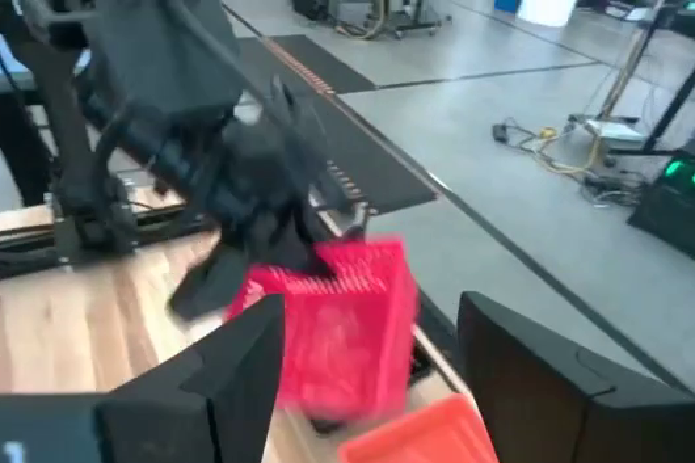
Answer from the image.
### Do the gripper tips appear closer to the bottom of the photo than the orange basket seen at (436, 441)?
no

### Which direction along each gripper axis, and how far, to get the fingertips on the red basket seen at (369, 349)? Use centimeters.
right by 0.9 cm / down by 9.2 cm / forward by 11.2 cm

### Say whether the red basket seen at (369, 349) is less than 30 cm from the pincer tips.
yes

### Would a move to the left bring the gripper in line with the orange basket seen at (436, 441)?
no

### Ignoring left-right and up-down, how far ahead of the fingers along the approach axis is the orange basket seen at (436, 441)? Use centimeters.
~26.2 cm

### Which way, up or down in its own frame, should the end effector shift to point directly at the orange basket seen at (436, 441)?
down

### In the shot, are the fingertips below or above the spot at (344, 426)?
above

